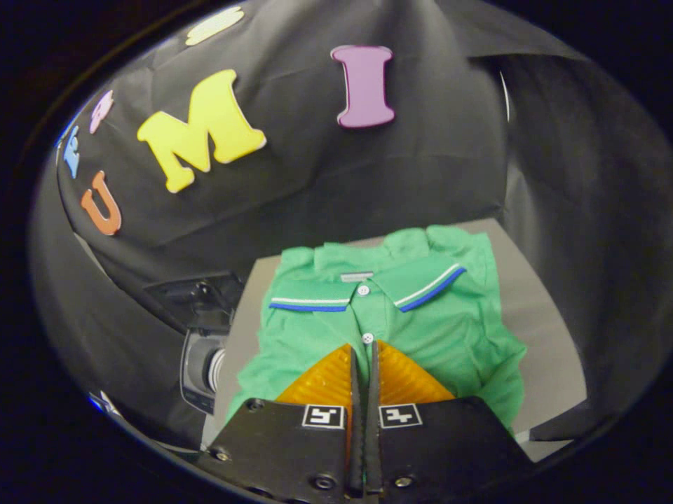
Question: What depth does the camera see the green polo shirt @ (x=396, y=315) at? Roughly is fine. Reply in plain English.
Answer: Relative to the camera, the green polo shirt @ (x=396, y=315) sits at a depth of 16 cm.

Question: What's the distance between the black cloth wall @ (x=403, y=161) and the green polo shirt @ (x=396, y=315)? Roughly is fine. Reply in plain English.
Answer: In the real scene, the black cloth wall @ (x=403, y=161) and the green polo shirt @ (x=396, y=315) are separated by 52 cm, point to point.

Question: checking depth order, the grey table @ (x=543, y=315) or the black cloth wall @ (x=403, y=161) nearer the camera? Reply in plain English.
Answer: Weighing the grey table @ (x=543, y=315) against the black cloth wall @ (x=403, y=161) for camera distance, the nearer is the grey table.

Question: How far into the scene is the small pale label @ (x=357, y=276), counting from the camera? Roughly is fine. Reply in plain English.
Answer: From where the picture was taken, the small pale label @ (x=357, y=276) is about 21 cm away.

Question: Depth to point (x=533, y=159), please. Roughly is fine. Reply in plain English.
Answer: Point (x=533, y=159) is at a depth of 32 cm.

Question: distance camera point (x=280, y=131)
Roughly is fine. Reply in plain English.
Answer: Point (x=280, y=131) has a depth from the camera of 47 cm.

Question: Which is nearer to us in this shot, point (x=446, y=189) or point (x=478, y=108)? Reply in plain English.
Answer: Between point (x=478, y=108) and point (x=446, y=189), the nearer to the camera turns out to be point (x=478, y=108).

